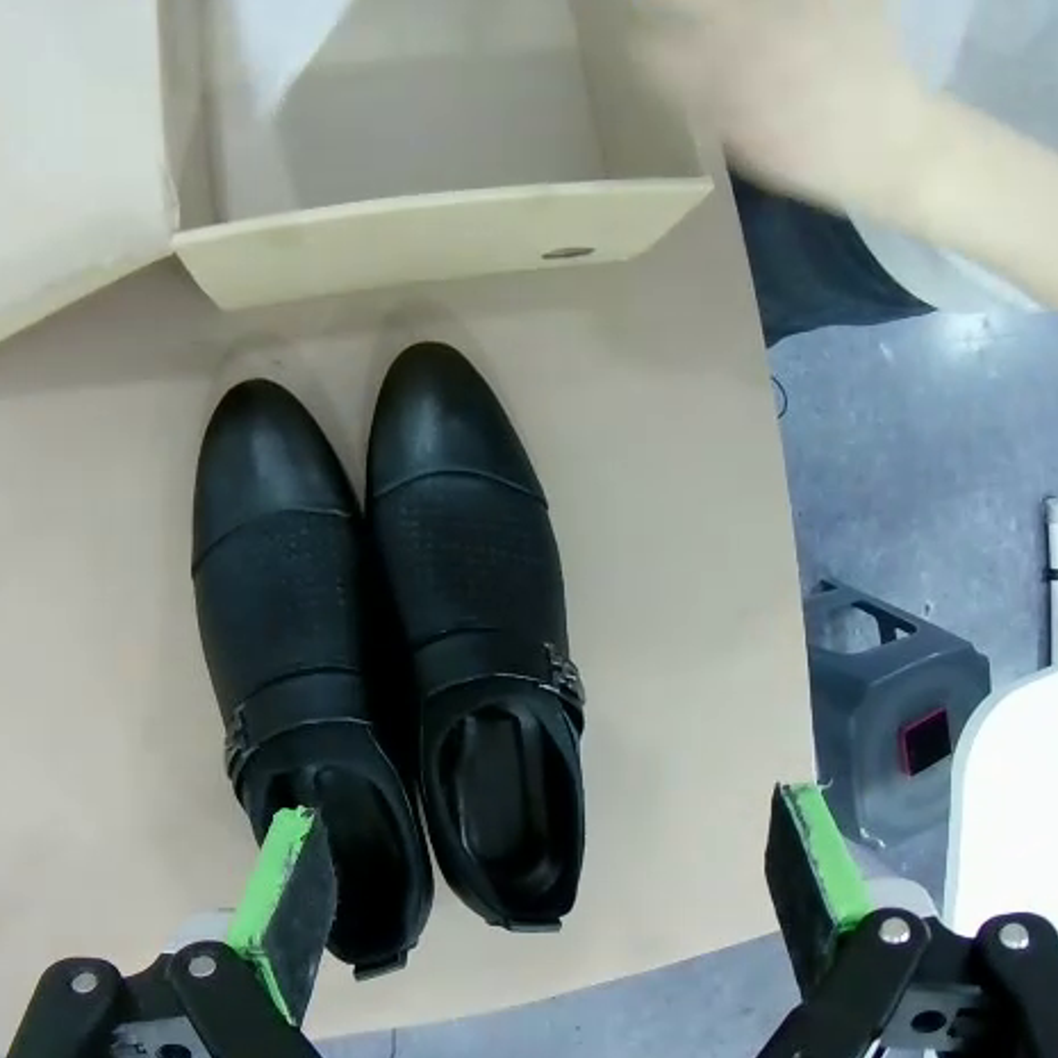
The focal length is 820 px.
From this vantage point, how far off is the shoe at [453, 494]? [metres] 0.359 metres
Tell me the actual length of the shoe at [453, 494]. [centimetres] 26.7 centimetres
